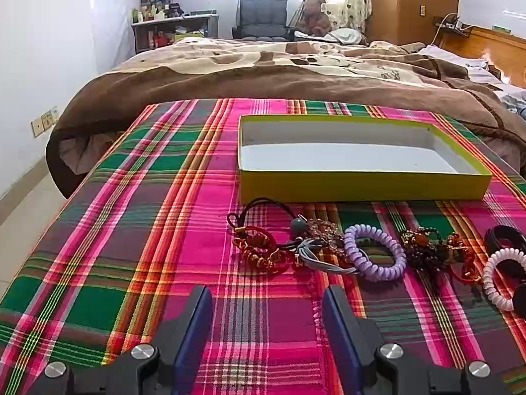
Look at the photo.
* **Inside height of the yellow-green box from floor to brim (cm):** 3 cm
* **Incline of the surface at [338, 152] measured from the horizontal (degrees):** 1 degree
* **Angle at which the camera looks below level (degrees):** 34 degrees
